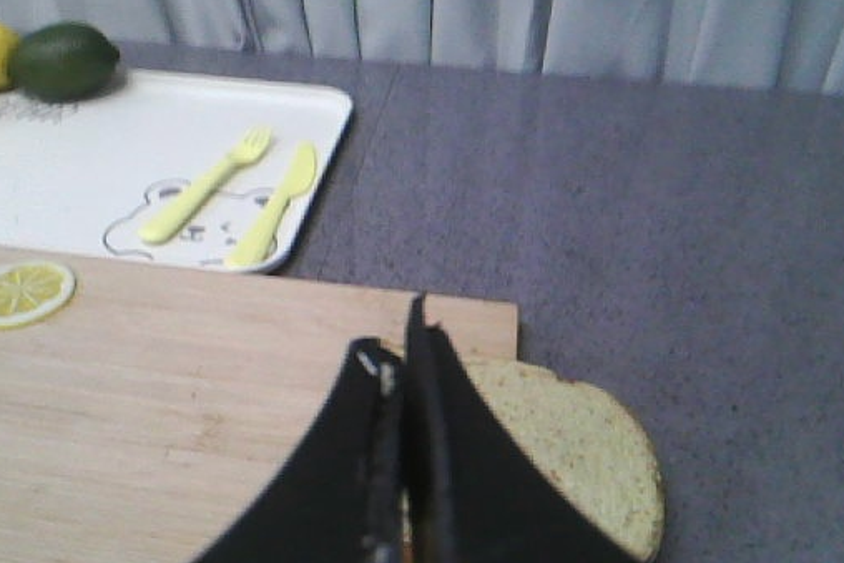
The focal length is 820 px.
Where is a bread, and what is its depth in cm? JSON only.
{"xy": [574, 429], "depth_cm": 37.7}
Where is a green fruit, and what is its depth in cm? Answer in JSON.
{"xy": [63, 60], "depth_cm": 67.4}
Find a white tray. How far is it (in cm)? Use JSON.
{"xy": [27, 175], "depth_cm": 60.3}
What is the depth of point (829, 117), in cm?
72.1
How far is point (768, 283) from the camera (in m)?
0.521
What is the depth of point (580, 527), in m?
0.069
